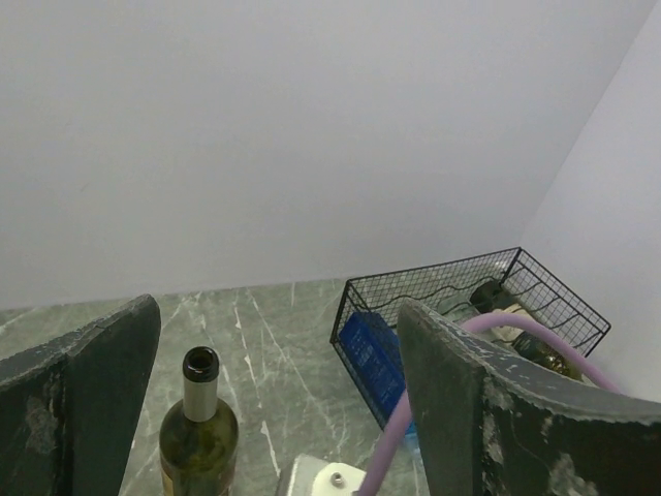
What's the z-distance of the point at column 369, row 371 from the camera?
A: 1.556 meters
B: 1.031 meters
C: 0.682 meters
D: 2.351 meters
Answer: C: 0.682 meters
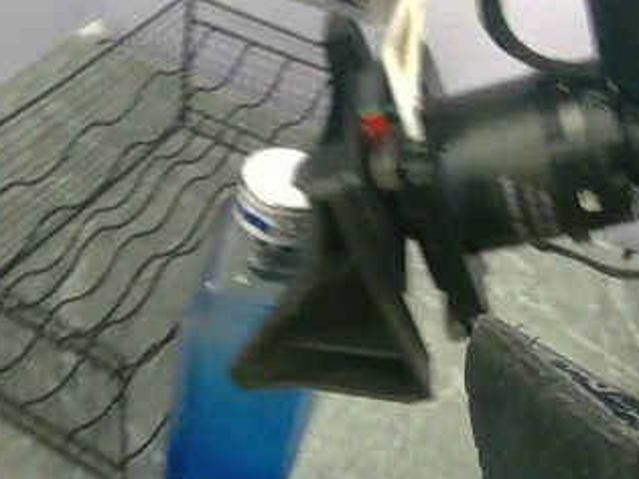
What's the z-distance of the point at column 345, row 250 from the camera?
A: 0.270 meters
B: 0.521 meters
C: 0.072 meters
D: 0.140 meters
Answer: A: 0.270 meters
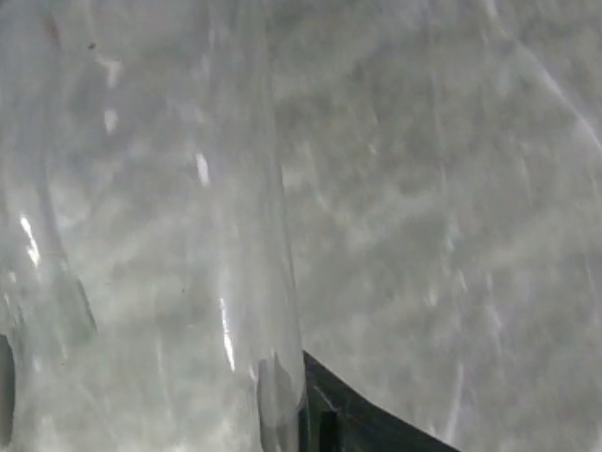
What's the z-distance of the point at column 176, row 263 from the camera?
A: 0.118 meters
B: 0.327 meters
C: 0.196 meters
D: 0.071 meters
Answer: C: 0.196 meters
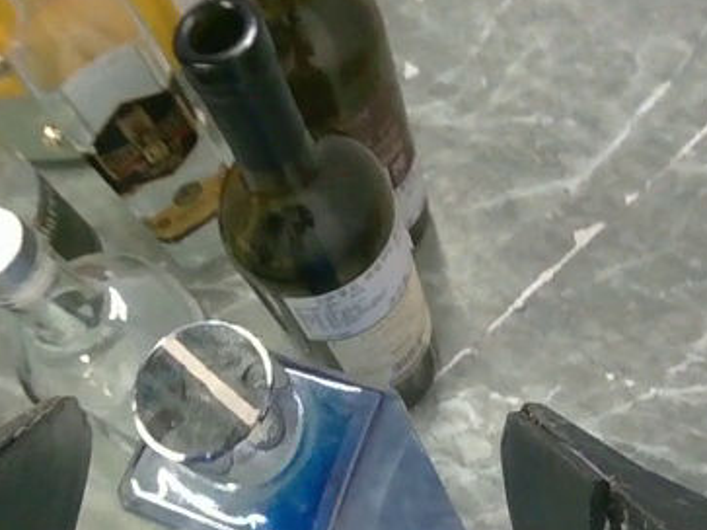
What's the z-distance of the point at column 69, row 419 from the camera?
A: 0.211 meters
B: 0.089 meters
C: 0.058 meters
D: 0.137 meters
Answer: D: 0.137 meters
